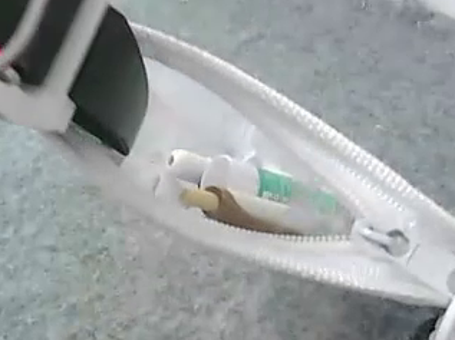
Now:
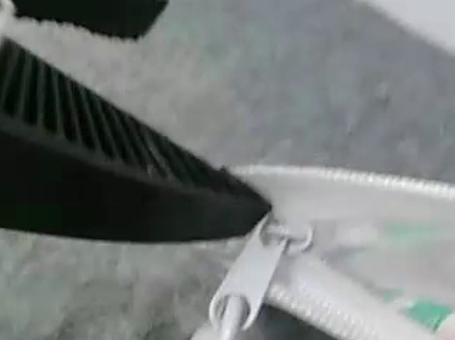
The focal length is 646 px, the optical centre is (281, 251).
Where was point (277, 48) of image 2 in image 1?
[428, 104]
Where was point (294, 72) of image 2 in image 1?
[451, 129]
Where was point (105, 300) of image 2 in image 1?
out of view
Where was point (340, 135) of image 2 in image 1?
out of view
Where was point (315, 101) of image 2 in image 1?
out of view
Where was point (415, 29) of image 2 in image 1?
out of view
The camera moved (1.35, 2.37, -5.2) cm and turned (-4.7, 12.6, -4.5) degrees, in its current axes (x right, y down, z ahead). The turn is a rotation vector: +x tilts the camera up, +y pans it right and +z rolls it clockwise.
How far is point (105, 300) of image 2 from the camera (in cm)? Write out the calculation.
In image 1: out of view, so can't triangulate
Estimated depth ≈ 31.8 cm
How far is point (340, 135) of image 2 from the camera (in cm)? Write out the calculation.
In image 1: out of view, so can't triangulate
Estimated depth ≈ 41.5 cm
